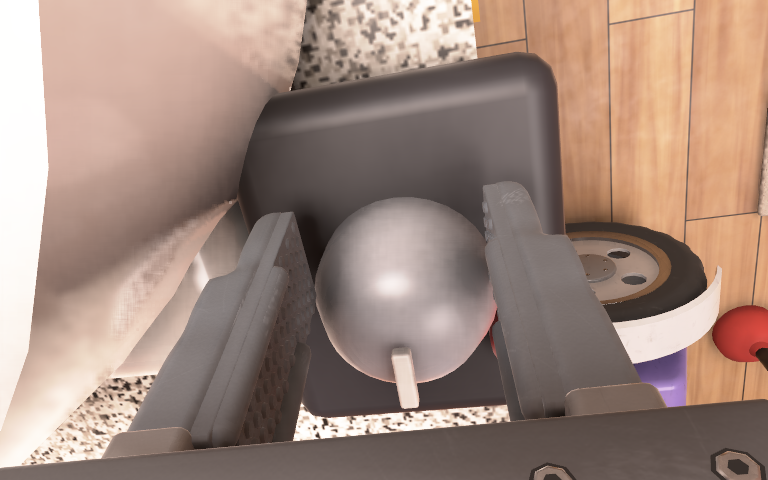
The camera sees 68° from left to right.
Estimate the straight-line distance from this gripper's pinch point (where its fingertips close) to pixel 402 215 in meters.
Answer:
0.008

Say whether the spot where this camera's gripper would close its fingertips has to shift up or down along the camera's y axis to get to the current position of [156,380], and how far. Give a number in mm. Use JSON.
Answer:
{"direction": "down", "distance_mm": 23}

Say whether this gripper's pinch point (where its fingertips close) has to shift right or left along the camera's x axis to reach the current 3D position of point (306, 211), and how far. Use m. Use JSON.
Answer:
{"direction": "left", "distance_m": 0.026}

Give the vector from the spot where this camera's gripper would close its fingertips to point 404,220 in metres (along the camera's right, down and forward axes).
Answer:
(0.003, -0.006, 0.000)

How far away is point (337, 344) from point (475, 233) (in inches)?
1.98

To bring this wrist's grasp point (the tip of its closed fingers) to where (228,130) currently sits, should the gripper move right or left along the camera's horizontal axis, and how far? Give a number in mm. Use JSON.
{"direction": "left", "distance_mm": 42}

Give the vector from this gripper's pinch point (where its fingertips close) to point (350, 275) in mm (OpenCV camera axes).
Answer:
(-12, 8, -4)

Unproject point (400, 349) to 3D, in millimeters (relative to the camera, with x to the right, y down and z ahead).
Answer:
(4, 28, 148)

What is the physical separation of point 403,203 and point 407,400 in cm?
5.4

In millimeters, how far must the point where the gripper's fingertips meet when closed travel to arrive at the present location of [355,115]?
37

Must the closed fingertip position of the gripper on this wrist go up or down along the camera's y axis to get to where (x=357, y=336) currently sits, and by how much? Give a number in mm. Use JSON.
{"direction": "down", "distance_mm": 25}

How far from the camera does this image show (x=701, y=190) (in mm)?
1024

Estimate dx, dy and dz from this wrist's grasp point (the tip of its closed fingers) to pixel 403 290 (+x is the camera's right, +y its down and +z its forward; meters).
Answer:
(0.002, 0.012, -0.009)

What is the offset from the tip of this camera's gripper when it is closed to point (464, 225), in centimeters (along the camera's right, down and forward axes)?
(2.0, -0.5, 0.8)

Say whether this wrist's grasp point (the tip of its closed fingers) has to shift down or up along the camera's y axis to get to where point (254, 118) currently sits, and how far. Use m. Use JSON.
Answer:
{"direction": "up", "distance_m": 0.035}

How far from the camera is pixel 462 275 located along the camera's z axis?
148mm

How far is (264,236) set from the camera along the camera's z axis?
0.450 ft

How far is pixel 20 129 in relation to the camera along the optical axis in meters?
0.075

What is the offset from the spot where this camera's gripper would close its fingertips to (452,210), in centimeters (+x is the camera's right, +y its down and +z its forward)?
(1.7, -1.0, 1.2)

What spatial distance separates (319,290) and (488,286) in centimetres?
4.7
